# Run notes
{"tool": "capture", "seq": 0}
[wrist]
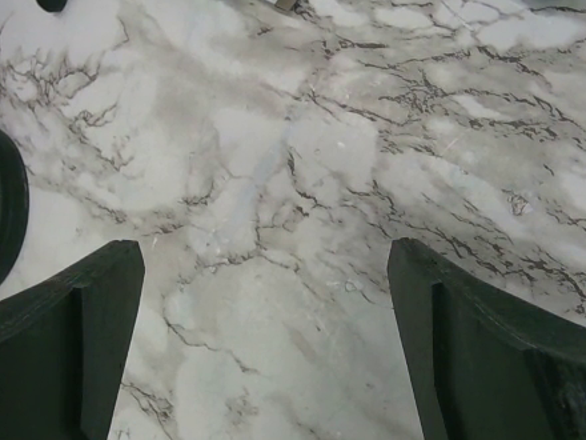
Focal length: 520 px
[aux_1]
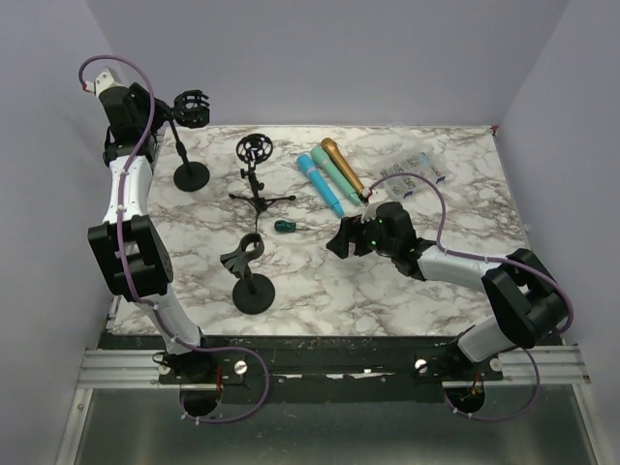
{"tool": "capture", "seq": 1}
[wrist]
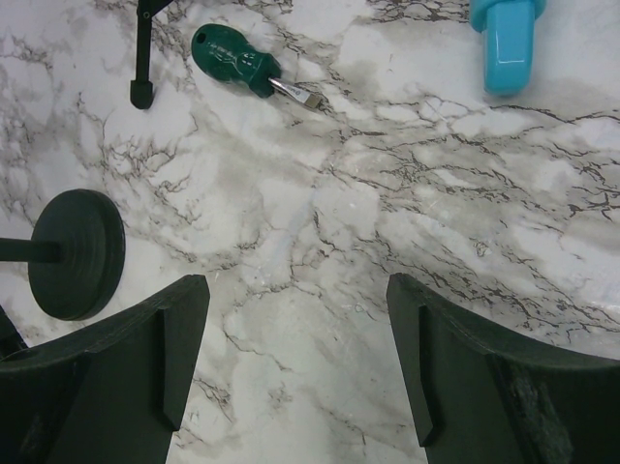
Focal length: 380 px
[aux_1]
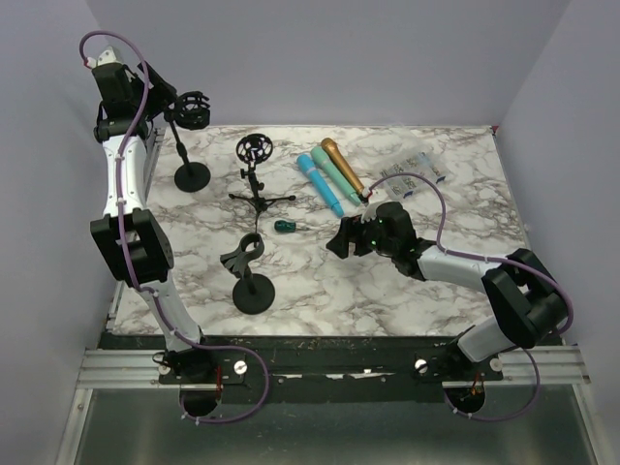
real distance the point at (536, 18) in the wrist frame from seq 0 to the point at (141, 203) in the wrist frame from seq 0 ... 19.1cm
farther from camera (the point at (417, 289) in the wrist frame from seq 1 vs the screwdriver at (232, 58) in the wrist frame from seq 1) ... the screwdriver at (232, 58) in the wrist frame from seq 1
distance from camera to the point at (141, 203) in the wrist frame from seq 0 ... 25.9cm
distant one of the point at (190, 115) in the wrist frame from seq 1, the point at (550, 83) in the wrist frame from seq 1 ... the point at (190, 115) in the wrist frame from seq 1
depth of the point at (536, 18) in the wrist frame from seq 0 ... 18.5cm
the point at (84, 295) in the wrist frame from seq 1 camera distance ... 29.0cm
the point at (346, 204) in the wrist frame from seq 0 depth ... 21.3cm
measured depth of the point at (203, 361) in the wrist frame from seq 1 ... 25.2cm
